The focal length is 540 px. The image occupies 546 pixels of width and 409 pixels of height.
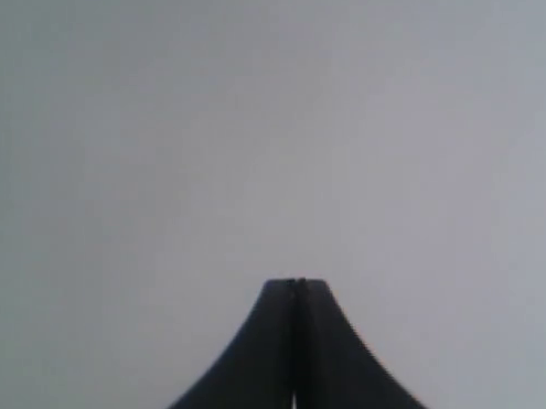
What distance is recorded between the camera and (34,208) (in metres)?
0.61

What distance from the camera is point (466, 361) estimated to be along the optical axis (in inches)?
25.40

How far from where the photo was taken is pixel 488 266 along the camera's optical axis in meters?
0.61

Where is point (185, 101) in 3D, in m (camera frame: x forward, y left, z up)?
(0.584, 0.094, 0.111)

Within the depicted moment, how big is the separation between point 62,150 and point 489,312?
20.09 inches

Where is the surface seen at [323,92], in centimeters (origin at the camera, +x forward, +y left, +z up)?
(58.0, -5.5, 12.2)

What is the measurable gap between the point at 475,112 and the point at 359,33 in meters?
0.15

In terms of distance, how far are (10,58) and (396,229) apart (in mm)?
452

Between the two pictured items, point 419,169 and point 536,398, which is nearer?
point 419,169

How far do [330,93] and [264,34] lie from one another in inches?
3.70

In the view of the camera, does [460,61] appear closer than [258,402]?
No

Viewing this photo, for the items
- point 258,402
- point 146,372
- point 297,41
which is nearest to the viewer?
point 258,402

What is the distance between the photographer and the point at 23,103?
58.6cm

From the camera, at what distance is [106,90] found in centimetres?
58.3

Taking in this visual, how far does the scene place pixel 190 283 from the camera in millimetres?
629

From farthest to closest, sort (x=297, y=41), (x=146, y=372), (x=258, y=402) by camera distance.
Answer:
1. (x=146, y=372)
2. (x=297, y=41)
3. (x=258, y=402)

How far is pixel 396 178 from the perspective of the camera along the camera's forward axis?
1.949 feet

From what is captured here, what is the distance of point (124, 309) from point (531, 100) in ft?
1.67

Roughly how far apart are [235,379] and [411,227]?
548 millimetres

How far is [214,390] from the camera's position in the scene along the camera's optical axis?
7.8cm

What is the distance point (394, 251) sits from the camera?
0.61 metres

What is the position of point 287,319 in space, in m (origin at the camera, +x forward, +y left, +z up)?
(0.098, -0.003, -0.020)

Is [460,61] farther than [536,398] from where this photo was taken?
No
